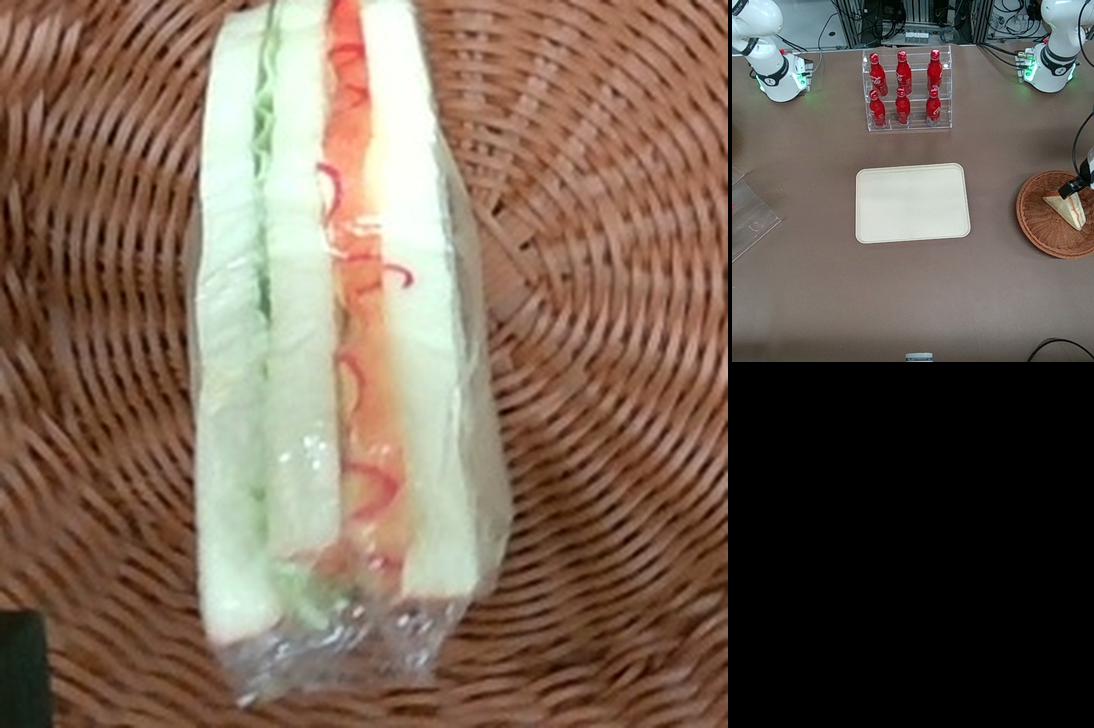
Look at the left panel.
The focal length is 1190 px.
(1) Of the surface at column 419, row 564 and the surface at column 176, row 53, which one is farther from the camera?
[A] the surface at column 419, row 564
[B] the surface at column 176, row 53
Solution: [B]
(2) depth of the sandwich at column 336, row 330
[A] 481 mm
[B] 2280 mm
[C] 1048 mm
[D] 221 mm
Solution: [D]
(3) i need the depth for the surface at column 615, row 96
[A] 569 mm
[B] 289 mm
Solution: [B]
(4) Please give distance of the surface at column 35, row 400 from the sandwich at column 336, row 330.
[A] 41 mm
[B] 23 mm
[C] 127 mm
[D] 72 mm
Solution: [C]
